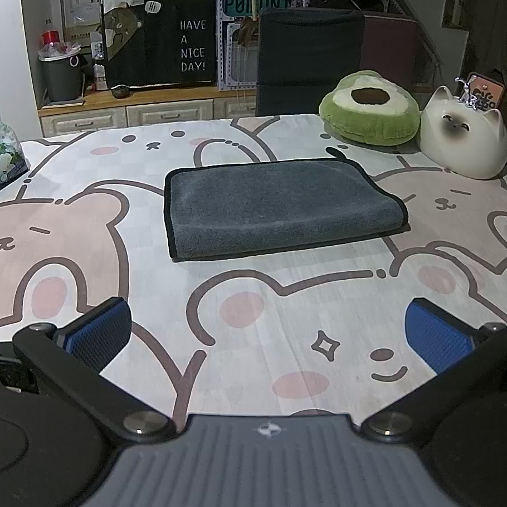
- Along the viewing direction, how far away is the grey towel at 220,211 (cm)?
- Around 51.9 centimetres
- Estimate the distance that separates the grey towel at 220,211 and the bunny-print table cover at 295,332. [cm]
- Around 19.3 centimetres
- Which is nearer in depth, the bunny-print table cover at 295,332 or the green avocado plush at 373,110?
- The bunny-print table cover
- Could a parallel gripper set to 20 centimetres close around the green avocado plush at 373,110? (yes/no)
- Yes
